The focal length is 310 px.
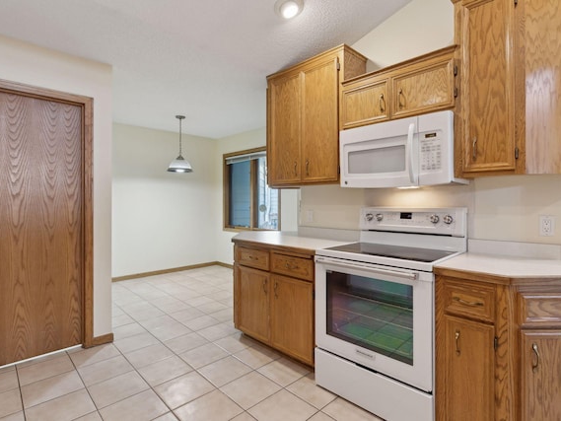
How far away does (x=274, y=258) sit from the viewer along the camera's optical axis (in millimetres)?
2401

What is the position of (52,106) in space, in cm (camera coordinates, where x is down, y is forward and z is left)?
(-83, 251, 181)

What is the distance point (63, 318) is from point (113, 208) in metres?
2.33

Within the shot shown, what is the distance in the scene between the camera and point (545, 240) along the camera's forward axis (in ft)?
5.58

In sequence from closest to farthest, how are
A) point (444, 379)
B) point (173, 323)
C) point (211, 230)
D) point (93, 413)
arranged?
1. point (444, 379)
2. point (93, 413)
3. point (173, 323)
4. point (211, 230)

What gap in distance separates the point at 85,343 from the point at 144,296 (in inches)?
55.3

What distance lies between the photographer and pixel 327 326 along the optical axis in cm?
204

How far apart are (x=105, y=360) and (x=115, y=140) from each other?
3243mm

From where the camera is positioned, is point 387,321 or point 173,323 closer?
point 387,321

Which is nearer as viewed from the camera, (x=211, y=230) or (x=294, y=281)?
(x=294, y=281)

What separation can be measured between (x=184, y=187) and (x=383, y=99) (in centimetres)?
402

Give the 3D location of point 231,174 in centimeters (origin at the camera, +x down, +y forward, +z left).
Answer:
(-66, 561, 89)

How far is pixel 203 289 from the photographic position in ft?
14.2

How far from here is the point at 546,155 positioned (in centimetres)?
154

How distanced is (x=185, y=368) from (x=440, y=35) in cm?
302

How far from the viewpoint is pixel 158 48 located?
8.19 ft

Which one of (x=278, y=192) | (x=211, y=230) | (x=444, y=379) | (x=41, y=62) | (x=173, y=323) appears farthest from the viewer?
(x=211, y=230)

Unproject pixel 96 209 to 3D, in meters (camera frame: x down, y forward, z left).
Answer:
(-0.01, 2.68, 1.57)

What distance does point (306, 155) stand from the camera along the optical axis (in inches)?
100

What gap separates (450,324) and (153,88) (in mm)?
3346

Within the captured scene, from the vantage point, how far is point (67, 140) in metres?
2.58

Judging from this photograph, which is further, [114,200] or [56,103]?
[114,200]

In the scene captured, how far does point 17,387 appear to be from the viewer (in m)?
2.11
